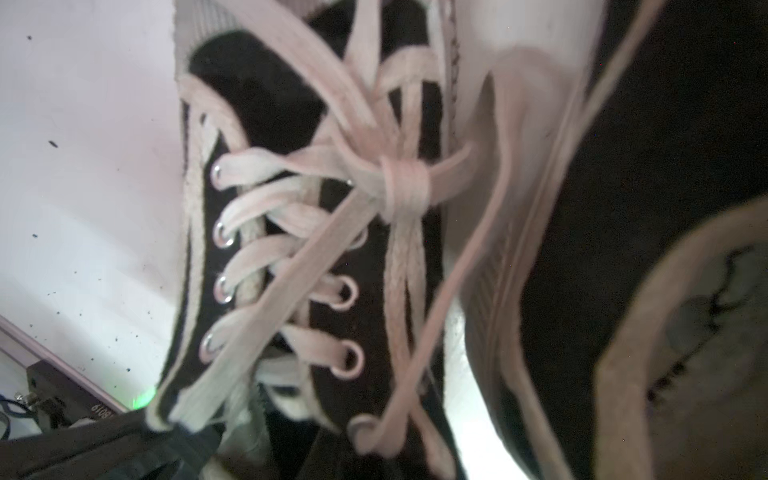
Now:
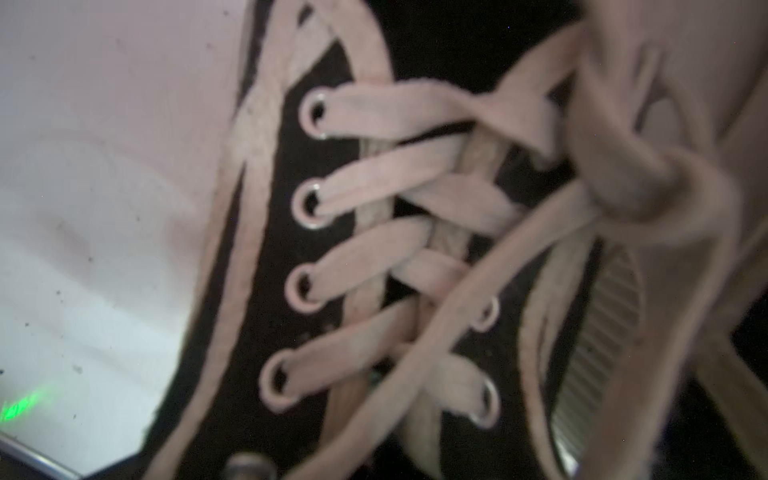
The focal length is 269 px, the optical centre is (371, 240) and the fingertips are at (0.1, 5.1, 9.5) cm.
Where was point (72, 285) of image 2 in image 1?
[157, 306]
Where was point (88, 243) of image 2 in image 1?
[163, 276]
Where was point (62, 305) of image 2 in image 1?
[152, 320]
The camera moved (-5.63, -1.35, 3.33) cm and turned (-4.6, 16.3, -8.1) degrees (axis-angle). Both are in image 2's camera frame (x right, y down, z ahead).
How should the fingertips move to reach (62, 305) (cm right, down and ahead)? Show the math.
In image 1: (152, 320)
Lens distortion: small, but non-square pixels can throw off triangulation
Depth by eye ≈ 11.3 cm
Right of the camera = (x − centre x) × depth / focal length = (62 − 371) × 11.3 / 269 = -13.0 cm
Down from the camera = (y − centre y) × depth / focal length = (305 − 240) × 11.3 / 269 = 2.7 cm
From the fingertips = (right, down, depth) − fingertips = (-13.0, 2.7, 11.3) − (0.1, 5.1, 9.5) = (-13.1, -2.4, 1.8) cm
Would closing now pinch that exact spot? no
